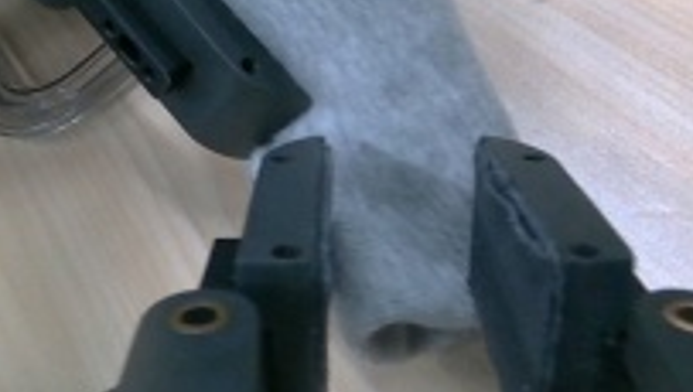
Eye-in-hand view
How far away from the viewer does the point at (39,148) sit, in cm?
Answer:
19.8
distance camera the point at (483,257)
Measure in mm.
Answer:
91
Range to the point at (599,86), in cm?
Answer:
14.3
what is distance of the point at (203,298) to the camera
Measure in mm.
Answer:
72
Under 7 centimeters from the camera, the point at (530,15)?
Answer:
Nope
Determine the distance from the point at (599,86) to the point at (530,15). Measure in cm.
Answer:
2.5
